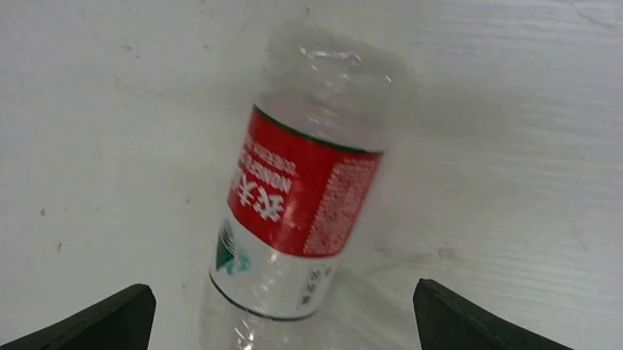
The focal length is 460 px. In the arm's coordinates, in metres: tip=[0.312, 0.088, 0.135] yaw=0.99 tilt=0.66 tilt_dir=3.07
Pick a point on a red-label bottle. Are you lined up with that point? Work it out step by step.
Red-label bottle: at (291, 213)
Going straight down, the gripper lands at: (337, 235)
Offset right in the image ≈ -0.017 m
Offset up in the image ≈ 0.013 m
Image right, in the arm's axes = (cos(yaw), sin(yaw)) = (cos(0.99), sin(0.99)) = (0.549, 0.836)
Image up, in the arm's axes = (-sin(yaw), cos(yaw)) = (-0.836, 0.549)
Move = offset right · image right + offset up · image up = -0.017 · (0.549, 0.836) + 0.013 · (-0.836, 0.549) = (-0.020, -0.007) m
New position = tip + move = (0.312, 0.088) + (-0.020, -0.007) = (0.292, 0.081) m
Length of the move = √((-0.020)² + (-0.007)²) = 0.021 m
Lined up (within 0.02 m)? 0.021 ≥ 0.02, so no
